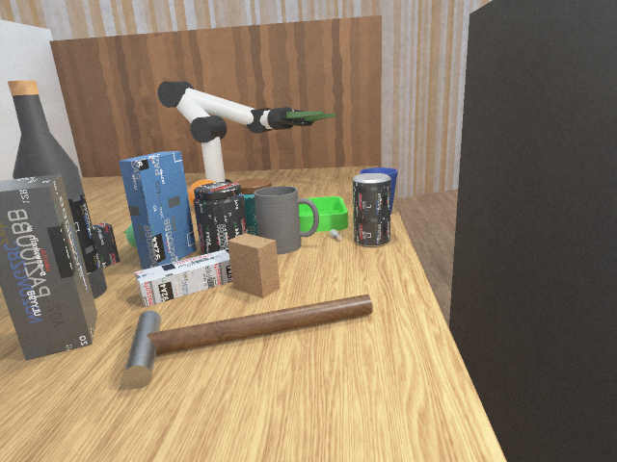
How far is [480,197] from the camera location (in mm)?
1237

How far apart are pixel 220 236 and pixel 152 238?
0.108 meters

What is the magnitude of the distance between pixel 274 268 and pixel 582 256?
0.543 m

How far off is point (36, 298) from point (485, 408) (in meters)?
1.256

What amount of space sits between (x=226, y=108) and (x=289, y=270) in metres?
0.683

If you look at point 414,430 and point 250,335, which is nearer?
point 414,430

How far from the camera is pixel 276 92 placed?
1411 millimetres

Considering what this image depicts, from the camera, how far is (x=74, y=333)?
1.526ft

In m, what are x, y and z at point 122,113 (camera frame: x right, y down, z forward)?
(-0.680, -0.433, 1.480)

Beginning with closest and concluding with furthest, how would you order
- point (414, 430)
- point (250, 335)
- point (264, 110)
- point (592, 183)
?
point (414, 430) → point (250, 335) → point (592, 183) → point (264, 110)

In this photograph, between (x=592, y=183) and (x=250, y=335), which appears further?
(x=592, y=183)

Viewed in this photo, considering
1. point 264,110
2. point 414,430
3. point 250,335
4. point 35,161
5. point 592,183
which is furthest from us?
point 264,110

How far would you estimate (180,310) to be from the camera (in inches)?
21.35

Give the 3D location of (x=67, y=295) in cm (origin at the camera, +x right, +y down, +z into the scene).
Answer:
(-26.9, 7.3, 45.0)

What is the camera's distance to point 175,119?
1472mm

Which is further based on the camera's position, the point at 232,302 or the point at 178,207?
the point at 178,207

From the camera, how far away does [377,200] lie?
68.4 centimetres

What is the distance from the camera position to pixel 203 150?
112.6 cm

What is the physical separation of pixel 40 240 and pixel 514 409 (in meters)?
1.091

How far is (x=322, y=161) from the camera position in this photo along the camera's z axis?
147.6 centimetres

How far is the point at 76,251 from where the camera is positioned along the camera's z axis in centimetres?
48.7

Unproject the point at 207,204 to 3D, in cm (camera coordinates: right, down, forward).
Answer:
(-16.9, -4.4, 67.6)

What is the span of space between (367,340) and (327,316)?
0.056 m
